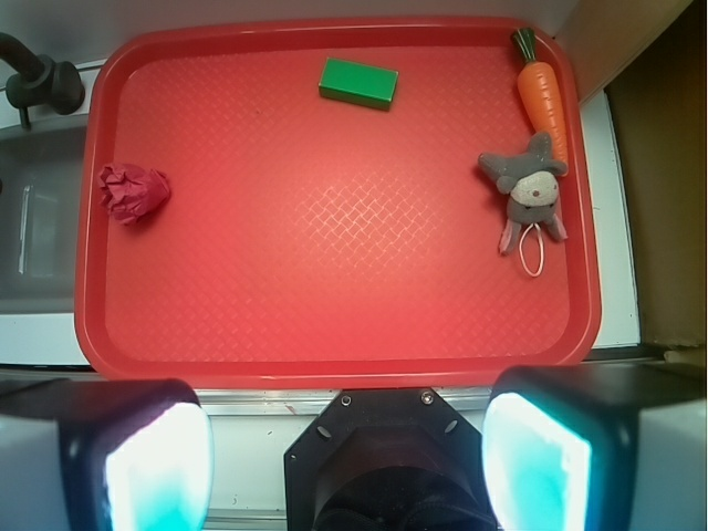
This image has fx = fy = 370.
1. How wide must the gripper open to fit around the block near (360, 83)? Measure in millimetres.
34 mm
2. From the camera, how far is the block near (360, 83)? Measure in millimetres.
301 mm
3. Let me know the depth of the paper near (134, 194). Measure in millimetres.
269 mm
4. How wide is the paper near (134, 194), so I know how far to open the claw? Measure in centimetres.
5.2 cm
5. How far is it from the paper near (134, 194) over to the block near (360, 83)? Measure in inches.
7.9 in
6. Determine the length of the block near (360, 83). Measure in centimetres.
6.3 cm
